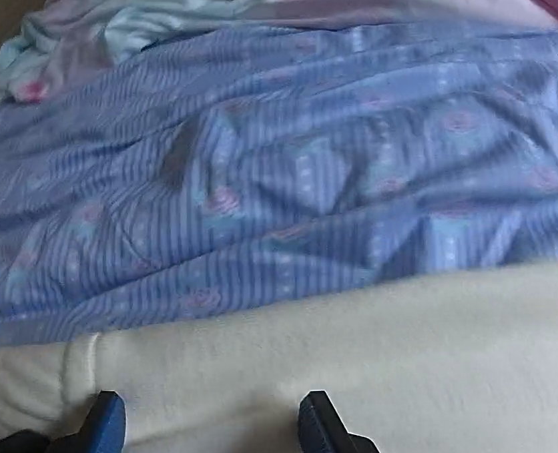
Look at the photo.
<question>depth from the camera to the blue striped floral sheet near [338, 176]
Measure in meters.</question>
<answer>0.242m</answer>
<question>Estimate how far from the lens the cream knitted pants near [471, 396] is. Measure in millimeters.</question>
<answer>136mm</answer>
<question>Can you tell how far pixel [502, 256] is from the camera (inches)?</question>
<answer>8.4in</answer>
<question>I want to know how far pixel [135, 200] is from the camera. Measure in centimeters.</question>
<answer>26.3cm</answer>
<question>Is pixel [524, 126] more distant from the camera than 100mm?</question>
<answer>yes</answer>
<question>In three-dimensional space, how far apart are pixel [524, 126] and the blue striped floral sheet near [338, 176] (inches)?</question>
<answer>5.4in</answer>
